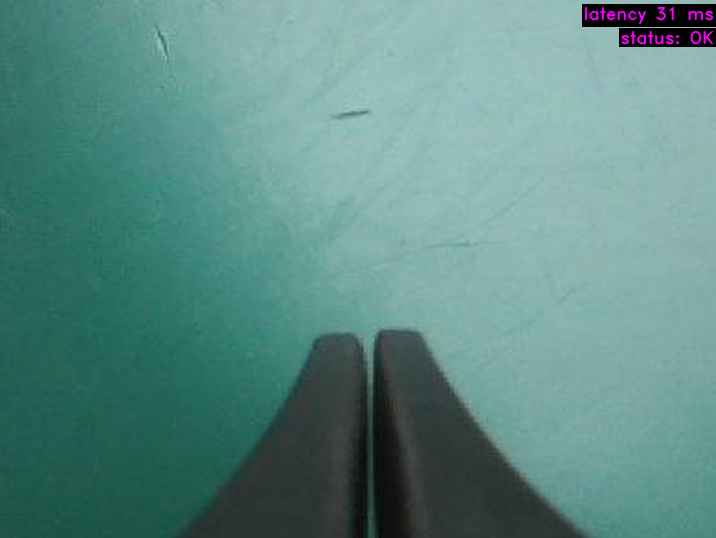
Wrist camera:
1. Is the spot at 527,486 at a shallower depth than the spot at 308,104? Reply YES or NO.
YES
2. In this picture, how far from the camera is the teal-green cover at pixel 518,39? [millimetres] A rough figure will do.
about 210 millimetres
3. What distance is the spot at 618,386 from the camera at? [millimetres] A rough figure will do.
about 198 millimetres
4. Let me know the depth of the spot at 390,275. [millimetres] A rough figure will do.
about 203 millimetres
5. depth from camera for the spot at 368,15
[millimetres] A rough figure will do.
about 211 millimetres
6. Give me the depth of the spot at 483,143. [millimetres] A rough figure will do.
about 207 millimetres
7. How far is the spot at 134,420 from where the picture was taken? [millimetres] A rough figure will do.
about 203 millimetres
